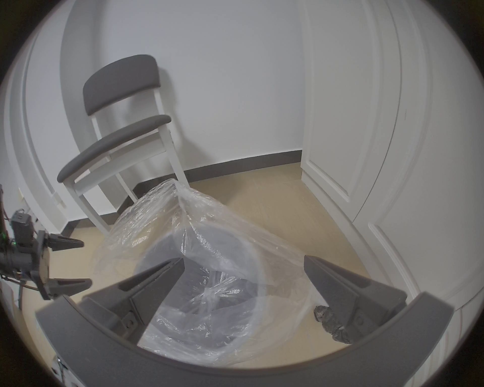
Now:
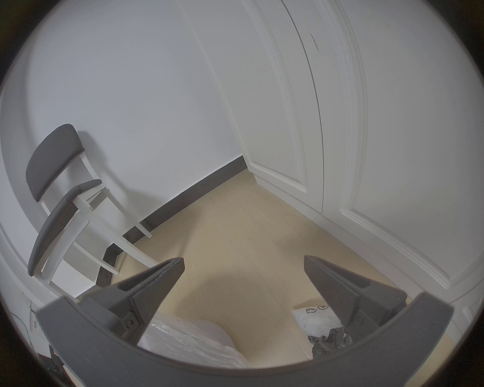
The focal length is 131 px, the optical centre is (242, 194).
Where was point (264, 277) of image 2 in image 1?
[290, 253]
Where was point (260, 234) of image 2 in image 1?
[295, 220]
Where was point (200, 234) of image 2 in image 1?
[240, 201]
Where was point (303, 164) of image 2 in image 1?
[357, 181]
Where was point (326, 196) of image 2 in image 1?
[363, 209]
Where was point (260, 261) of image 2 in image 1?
[290, 240]
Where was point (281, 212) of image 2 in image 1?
[316, 210]
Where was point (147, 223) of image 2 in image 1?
[188, 174]
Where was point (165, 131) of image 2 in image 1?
[242, 102]
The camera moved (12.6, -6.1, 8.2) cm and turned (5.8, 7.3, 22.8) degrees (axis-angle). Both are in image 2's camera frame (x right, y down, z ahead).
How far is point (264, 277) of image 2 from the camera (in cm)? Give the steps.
Match in image 1: (290, 253)
Lens distortion: too large to triangulate
Depth by eye: about 32.7 cm
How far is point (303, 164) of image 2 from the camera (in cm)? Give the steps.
Match in image 1: (357, 181)
Lens distortion: too large to triangulate
Depth by eye: about 27.8 cm
